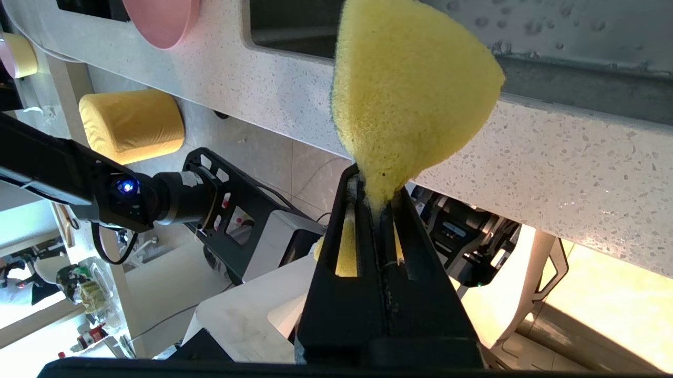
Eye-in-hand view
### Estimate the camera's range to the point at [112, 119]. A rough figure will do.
190cm.

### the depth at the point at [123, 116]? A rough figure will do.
Maybe 195cm.

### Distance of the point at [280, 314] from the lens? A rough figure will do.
33cm, roughly.

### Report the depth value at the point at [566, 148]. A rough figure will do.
The camera is 25cm from the point at [566, 148].

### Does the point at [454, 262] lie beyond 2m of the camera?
Nope

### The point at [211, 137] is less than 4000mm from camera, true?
Yep

